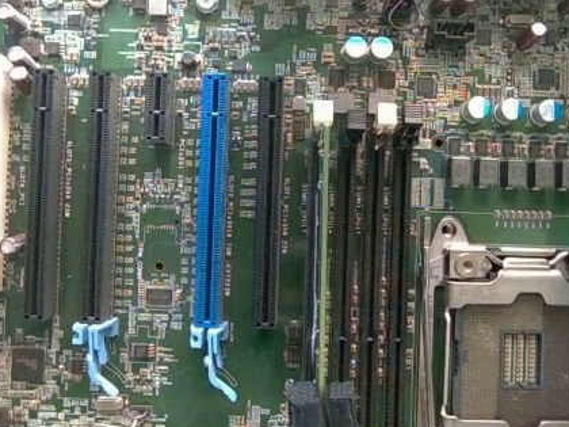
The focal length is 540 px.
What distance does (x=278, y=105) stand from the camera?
19.4cm

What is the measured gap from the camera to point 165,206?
0.202m

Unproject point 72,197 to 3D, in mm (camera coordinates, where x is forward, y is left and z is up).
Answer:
(202, 80, 6)

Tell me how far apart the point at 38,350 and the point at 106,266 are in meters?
0.043

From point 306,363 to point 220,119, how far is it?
3.78 inches

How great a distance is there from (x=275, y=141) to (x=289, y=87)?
23 mm

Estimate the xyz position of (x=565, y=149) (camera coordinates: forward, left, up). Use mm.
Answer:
(201, -108, 24)

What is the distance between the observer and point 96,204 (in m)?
0.195

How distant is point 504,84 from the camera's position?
0.201m

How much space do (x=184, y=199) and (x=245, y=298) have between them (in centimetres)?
4.4

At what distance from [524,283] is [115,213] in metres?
0.154

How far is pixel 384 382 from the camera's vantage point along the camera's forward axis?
0.199m

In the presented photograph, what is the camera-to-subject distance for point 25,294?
0.632 feet

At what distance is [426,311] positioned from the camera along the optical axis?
0.653 feet

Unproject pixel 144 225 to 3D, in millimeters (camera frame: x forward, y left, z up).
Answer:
(202, 53, -5)

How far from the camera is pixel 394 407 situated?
19.9cm

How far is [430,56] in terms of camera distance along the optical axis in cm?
20.2

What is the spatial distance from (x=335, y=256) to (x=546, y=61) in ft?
0.365
